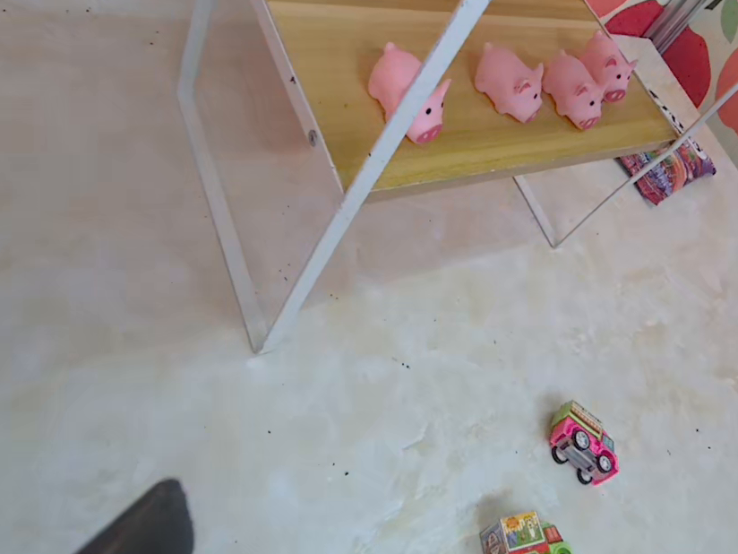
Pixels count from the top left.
What's the camera's distance to the surface at <71, 116>, in millimetres? A rough figure will do. Just the number.
=> 444
How far away does the surface at <245, 493> sit from the point where this was shot, in millimetres? A rough figure will do. Just the number.
=> 378
Can you estimate how far the surface at <41, 307> is from the surface at <71, 116>, in millimetres? A rough figure will do. Just the number.
=> 132
The surface at <530, 4> — depth, in millimetres? A rough figure will do. Just the number.
=> 429
Give me the range from the camera to the surface at <664, 99>. I need it in millimetres. A rough figure will do. Just the number.
=> 757
